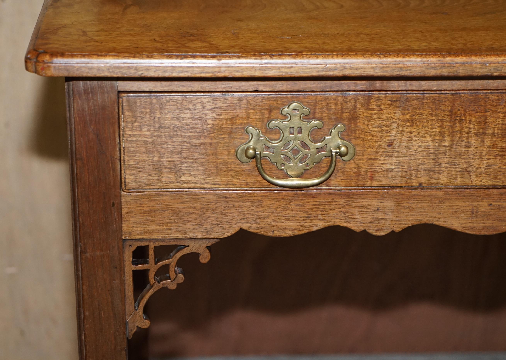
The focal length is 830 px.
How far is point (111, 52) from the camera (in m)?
0.736
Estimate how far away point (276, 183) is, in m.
0.794
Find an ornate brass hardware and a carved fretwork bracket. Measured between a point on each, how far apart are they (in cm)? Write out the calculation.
Ornate brass hardware: at (295, 148), depth ≈ 79.3 cm
Carved fretwork bracket: at (152, 269), depth ≈ 84.6 cm
Difference in the image plane ≈ 18.8 cm
Depth difference = 84.6 − 79.3 = 5.3 cm
Straight-line distance = √(difference in the image plane² + depth difference²) = √(18.8² + 5.3²) = 19.5 cm
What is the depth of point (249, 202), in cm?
80.8
